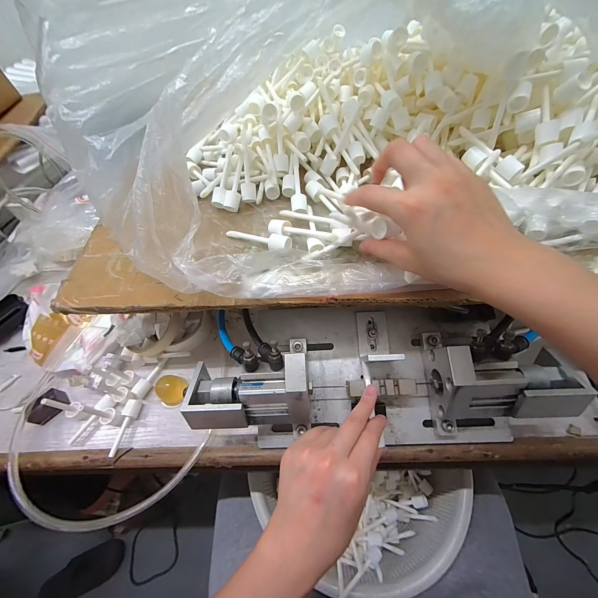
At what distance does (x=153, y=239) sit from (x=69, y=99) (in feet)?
0.487

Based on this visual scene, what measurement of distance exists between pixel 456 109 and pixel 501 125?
0.054 metres

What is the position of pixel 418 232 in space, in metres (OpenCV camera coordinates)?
(0.084, -0.046, 0.190)

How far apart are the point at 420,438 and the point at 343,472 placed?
5.67 inches

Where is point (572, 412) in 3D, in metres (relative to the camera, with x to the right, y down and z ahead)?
(0.259, 0.108, 0.255)

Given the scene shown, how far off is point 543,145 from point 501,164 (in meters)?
0.040

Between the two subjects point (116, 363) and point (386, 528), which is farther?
point (386, 528)

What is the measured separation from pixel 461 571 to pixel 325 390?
0.326 m

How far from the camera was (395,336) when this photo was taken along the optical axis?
327 mm

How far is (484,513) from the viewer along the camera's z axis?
0.422 m

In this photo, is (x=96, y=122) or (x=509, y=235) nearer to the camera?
(x=509, y=235)

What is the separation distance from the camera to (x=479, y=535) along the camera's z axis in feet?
1.300

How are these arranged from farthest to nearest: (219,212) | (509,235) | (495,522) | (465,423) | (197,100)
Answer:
(495,522)
(219,212)
(465,423)
(197,100)
(509,235)

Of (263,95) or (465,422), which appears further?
(263,95)

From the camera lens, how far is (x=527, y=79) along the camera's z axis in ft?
0.880

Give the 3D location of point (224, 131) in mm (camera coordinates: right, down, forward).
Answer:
(-101, -225, 365)

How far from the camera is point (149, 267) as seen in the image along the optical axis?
9.29 inches

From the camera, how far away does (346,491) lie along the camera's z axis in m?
0.196

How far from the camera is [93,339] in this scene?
0.374 m

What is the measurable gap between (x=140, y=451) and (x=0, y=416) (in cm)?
22.0

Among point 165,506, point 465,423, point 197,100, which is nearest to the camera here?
point 197,100

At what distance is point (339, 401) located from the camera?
12.35 inches

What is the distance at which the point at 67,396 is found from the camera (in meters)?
0.375
